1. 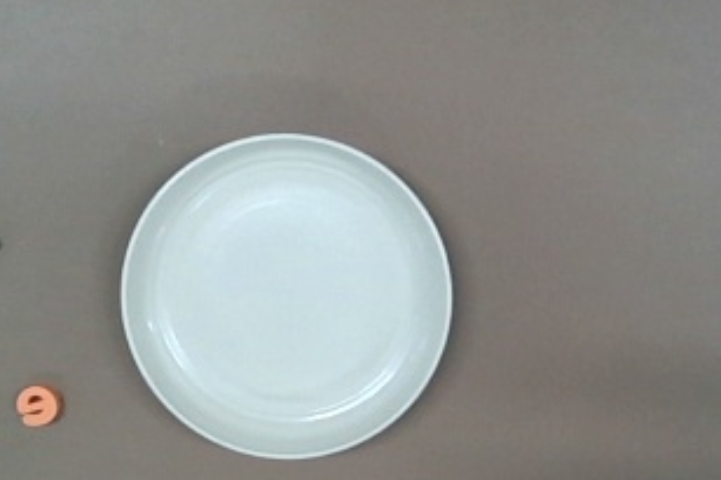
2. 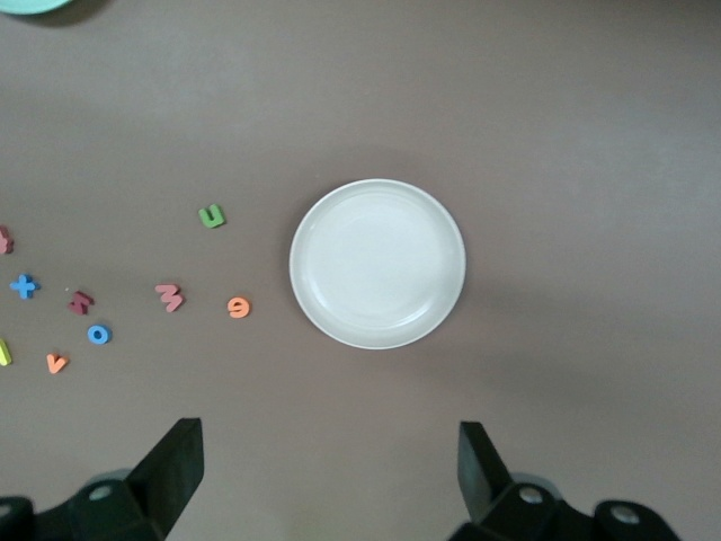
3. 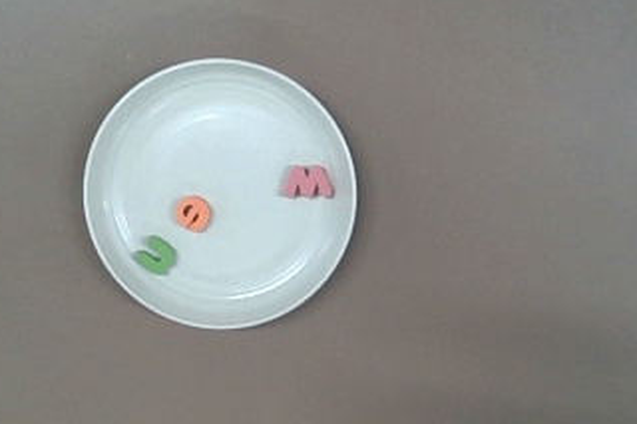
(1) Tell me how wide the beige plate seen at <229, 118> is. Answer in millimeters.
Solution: 201
